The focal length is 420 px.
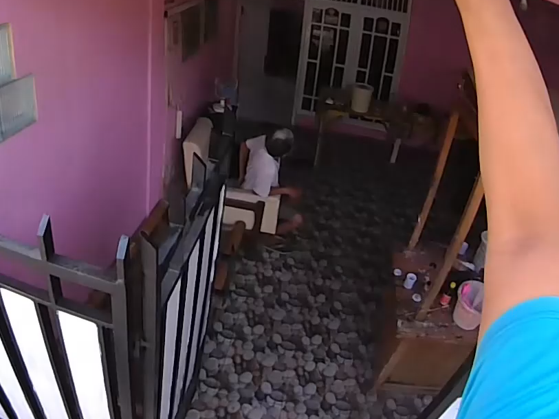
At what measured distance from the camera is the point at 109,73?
1.723 m

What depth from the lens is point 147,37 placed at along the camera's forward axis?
80.72 inches

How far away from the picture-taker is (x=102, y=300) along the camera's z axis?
0.789 metres

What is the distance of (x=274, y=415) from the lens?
2.129 metres

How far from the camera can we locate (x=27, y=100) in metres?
1.197

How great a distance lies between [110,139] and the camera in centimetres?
186.8

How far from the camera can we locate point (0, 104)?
3.502ft

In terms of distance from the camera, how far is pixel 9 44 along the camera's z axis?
1015mm
